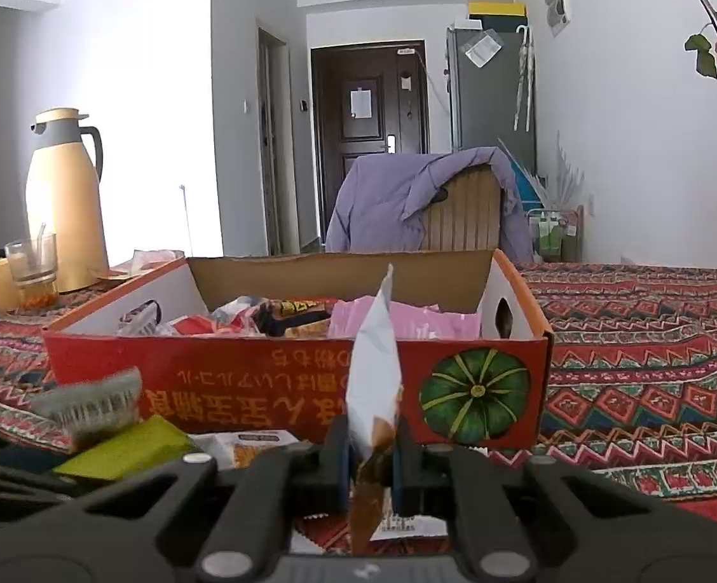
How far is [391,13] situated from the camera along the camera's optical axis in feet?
13.837

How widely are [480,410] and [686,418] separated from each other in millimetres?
155

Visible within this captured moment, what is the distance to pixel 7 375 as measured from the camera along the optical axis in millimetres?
368

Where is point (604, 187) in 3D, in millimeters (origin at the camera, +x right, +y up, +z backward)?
(935, 408, -1601)

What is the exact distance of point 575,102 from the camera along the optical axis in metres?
1.895

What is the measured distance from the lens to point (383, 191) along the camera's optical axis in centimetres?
126.1

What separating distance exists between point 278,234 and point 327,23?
2341mm

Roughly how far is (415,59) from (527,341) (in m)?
4.835

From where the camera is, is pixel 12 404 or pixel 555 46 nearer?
pixel 12 404

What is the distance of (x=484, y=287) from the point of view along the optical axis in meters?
0.448

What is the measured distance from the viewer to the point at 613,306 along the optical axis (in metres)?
0.473

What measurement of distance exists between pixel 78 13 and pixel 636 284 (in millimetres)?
3757

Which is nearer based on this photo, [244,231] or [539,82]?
[539,82]

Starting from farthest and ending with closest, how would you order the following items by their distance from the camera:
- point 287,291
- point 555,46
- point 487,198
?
point 555,46
point 487,198
point 287,291

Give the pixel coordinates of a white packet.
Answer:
(374, 363)

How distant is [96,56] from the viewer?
104.03 inches

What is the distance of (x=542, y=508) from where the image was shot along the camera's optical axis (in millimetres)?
71

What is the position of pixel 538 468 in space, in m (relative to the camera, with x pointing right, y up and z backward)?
(0.034, -0.034, -0.081)
